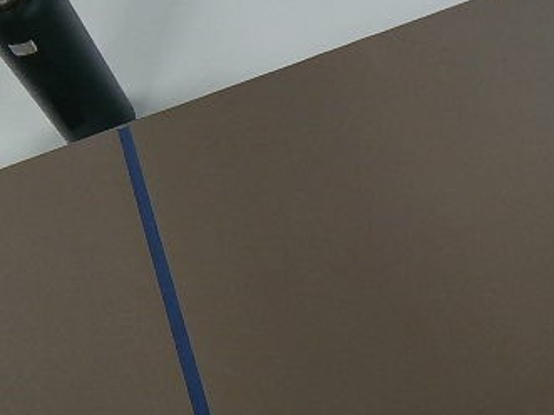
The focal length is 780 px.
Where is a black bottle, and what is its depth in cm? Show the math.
Pixel: (41, 37)
Endpoints: (3, 58), (71, 7)
Span in pixels = sqrt((71 - 3)**2 + (58 - 7)**2) = 85 px
Real span ~ 6.7 cm
Depth = focal length * real span / span in pixels = 780 * 6.7 / 85 = 61.5 cm
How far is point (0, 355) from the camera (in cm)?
54.3
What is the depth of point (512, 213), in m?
0.563
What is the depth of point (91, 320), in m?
0.550
